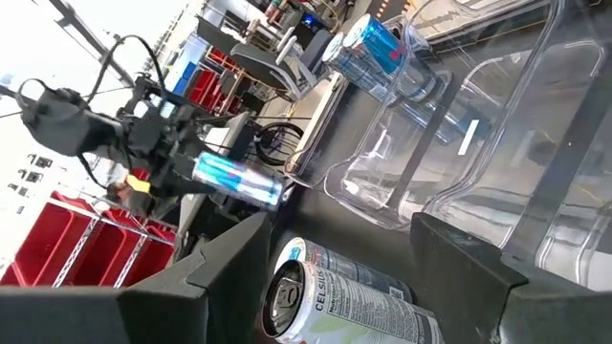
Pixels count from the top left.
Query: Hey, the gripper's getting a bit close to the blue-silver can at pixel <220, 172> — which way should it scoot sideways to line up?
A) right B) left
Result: B
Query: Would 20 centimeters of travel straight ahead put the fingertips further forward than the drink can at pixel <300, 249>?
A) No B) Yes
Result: B
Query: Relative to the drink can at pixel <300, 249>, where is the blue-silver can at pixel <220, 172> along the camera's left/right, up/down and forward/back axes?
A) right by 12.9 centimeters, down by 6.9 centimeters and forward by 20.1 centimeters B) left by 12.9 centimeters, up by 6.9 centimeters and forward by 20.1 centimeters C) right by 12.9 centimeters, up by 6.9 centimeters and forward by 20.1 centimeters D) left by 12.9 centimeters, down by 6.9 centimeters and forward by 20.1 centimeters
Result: B
